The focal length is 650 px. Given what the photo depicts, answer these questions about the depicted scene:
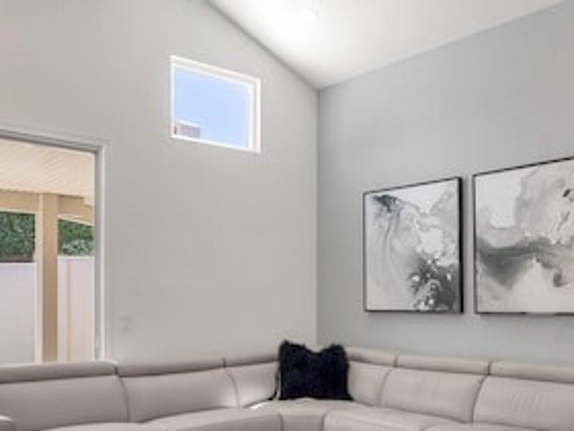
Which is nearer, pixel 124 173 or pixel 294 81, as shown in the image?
pixel 124 173

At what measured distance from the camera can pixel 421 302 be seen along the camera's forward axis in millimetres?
5091

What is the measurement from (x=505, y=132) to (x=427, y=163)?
0.75m

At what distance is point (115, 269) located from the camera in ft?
16.7

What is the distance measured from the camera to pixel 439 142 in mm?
5128

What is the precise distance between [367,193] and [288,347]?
1.51m

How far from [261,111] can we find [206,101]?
0.50 metres

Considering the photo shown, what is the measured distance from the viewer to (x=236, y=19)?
5888 millimetres

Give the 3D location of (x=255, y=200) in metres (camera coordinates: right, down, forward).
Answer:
(-0.26, -0.12, 5.92)

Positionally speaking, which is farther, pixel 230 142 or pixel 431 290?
pixel 230 142

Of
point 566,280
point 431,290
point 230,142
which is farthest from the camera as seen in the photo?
point 230,142

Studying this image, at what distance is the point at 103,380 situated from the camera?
179 inches

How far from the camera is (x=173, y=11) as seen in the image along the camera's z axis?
5.62 meters

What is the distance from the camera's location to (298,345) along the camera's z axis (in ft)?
17.4

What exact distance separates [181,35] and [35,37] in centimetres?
114

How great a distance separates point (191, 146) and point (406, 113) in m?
1.80

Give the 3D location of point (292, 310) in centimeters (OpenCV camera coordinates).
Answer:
(6, 90, 601)

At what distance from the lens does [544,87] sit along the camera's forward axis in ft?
14.5

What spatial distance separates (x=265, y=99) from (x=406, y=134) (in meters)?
1.40

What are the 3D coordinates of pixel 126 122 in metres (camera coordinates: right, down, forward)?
(-1.20, -0.69, 5.31)

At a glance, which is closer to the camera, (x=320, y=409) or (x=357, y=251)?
(x=320, y=409)

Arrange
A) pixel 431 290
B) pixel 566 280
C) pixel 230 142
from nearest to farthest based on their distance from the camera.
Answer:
pixel 566 280, pixel 431 290, pixel 230 142

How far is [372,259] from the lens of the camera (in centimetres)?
556
